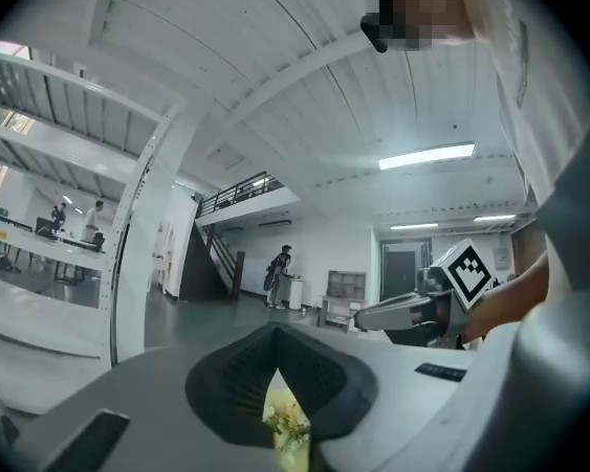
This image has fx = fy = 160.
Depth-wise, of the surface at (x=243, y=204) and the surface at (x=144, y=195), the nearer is the surface at (x=144, y=195).
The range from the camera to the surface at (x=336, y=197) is 3.46 meters.
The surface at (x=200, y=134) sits 4.59 meters from the camera.
